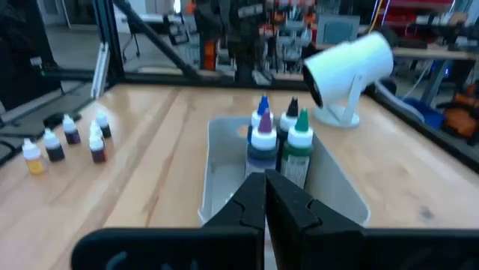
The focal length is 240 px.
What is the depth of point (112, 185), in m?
0.320
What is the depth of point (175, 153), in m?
0.395
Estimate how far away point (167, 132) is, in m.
0.455
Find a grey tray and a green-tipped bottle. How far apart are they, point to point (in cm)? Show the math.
Grey tray: pixel (330, 187), depth ≈ 25.6 cm
Green-tipped bottle: pixel (298, 148), depth ≈ 27.0 cm
Difference across the image ≈ 5.0 cm
Depth difference = 27.0 − 25.6 = 1.4 cm
Distance = √(difference across the image² + depth difference²) = √(5.0² + 1.4²) = 5.2 cm
